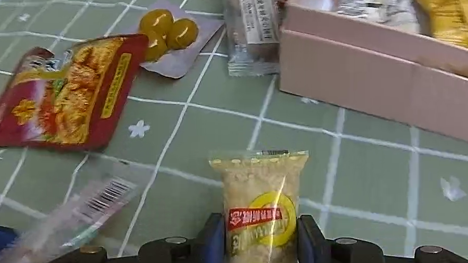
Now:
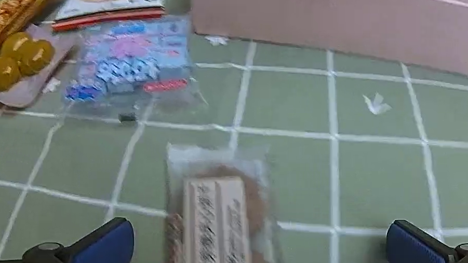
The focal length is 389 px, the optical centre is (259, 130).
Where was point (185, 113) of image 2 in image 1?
hidden
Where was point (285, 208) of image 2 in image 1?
out of view
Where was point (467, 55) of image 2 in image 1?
out of view
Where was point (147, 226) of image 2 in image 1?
out of view
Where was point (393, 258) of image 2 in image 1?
out of view
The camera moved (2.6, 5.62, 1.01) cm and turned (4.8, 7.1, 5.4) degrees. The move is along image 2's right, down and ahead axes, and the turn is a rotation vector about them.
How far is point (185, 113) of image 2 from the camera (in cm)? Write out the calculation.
Same point in image 1: hidden, so can't triangulate
Estimated depth ≈ 19.7 cm
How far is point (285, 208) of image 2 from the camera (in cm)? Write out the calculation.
Same point in image 1: out of view, so can't triangulate
Estimated depth ≈ 16.1 cm
